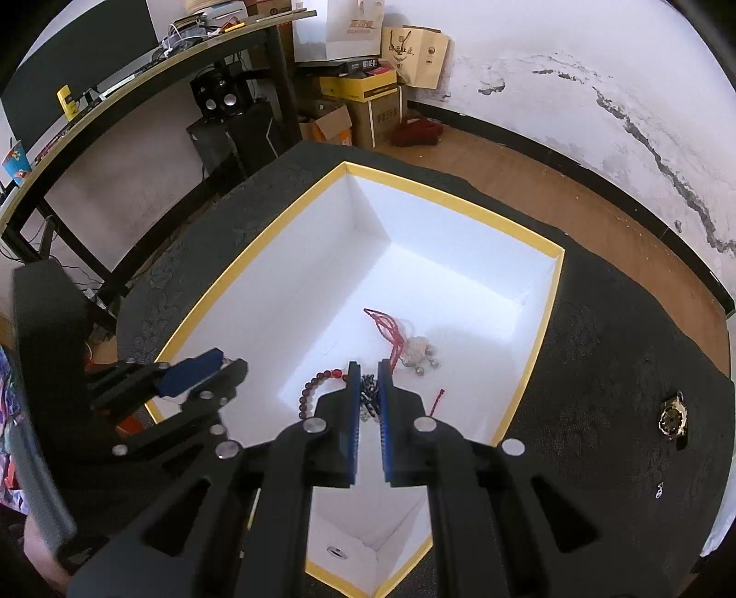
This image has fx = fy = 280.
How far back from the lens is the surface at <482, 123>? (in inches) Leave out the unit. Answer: 47.8
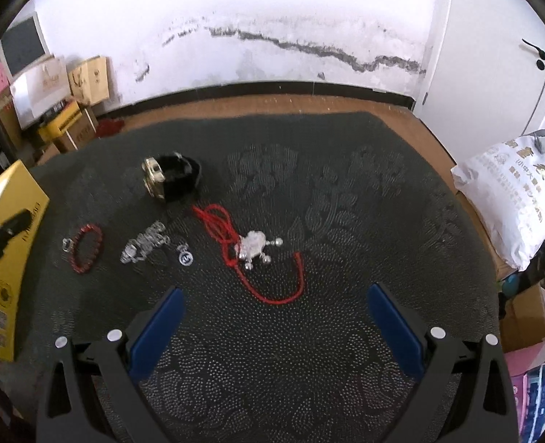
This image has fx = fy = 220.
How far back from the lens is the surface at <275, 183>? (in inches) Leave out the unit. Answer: 10.0
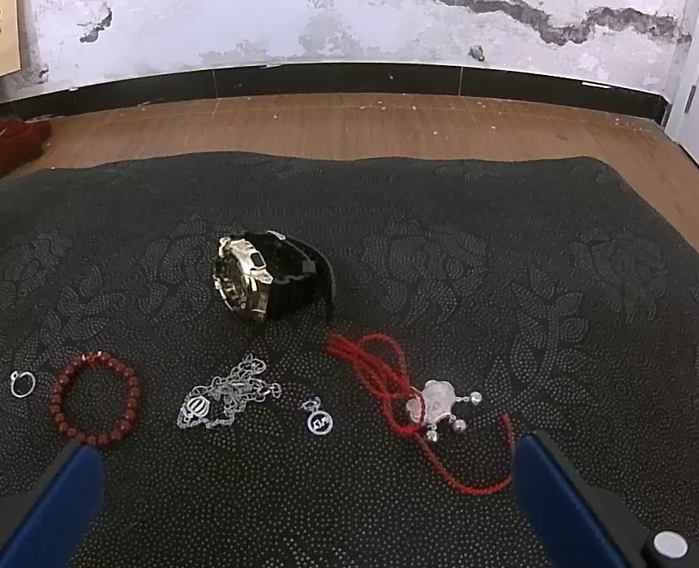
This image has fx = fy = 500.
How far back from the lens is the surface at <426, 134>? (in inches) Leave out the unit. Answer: 54.2
